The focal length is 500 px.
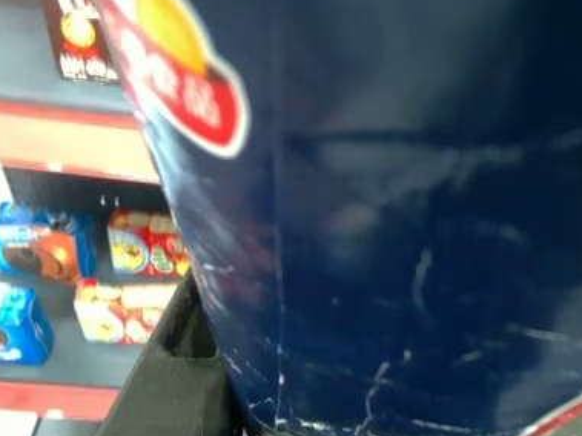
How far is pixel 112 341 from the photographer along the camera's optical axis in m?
0.644

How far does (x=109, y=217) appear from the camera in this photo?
2.374 feet

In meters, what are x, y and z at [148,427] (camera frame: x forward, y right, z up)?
(0.071, -0.020, -0.030)

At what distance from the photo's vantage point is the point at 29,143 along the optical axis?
341mm

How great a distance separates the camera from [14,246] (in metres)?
0.681

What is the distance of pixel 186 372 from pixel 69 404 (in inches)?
24.61

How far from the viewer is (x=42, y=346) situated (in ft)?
1.995

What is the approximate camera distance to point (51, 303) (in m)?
0.668

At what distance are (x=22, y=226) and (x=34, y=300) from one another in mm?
126

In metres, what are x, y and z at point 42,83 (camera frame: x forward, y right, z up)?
(0.352, -0.171, 0.092)

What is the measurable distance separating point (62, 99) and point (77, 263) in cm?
39.3

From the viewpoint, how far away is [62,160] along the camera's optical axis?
34.6 cm

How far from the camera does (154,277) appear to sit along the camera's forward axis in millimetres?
731

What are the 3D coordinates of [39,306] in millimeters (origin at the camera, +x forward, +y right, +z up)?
(601, -299, -105)

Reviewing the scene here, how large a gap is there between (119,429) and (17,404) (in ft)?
2.135

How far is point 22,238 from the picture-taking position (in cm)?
67.3
